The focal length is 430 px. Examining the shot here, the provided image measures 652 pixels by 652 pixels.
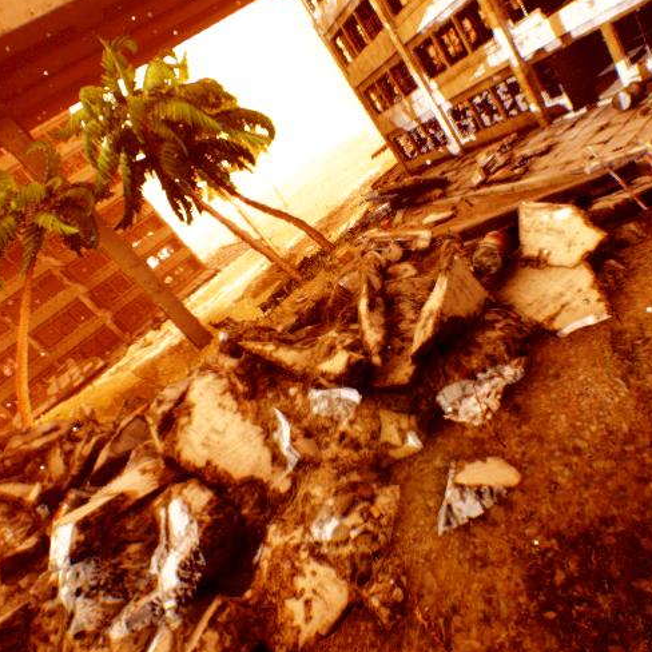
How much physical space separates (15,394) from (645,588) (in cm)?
4333

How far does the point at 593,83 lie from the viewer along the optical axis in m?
14.8

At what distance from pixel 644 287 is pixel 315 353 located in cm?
520

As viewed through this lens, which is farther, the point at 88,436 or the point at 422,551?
the point at 88,436

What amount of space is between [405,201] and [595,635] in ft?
60.5

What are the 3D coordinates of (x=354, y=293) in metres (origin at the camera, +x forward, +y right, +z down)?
(9.07, 0.65, -0.73)

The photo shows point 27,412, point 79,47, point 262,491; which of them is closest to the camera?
point 262,491

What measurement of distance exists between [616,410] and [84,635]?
26.2 ft

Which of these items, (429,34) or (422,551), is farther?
(429,34)

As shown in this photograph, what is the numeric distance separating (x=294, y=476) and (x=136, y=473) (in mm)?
3871

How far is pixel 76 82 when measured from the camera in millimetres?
28864

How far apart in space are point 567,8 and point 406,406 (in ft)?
45.4

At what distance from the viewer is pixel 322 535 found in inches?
228

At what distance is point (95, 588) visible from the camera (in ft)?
23.5

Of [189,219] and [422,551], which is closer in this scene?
[422,551]

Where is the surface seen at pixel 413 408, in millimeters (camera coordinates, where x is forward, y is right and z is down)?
(6524, 1356, 1222)

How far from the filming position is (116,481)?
9108 mm

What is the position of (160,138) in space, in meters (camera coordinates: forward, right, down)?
(17.77, -6.79, -7.87)

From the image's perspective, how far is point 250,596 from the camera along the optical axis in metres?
5.90

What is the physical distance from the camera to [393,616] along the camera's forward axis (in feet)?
15.5

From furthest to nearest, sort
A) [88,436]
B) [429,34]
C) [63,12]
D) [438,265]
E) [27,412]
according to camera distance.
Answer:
1. [63,12]
2. [27,412]
3. [429,34]
4. [88,436]
5. [438,265]

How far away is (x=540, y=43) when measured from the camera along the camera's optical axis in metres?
13.3

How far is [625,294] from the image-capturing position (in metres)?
5.87
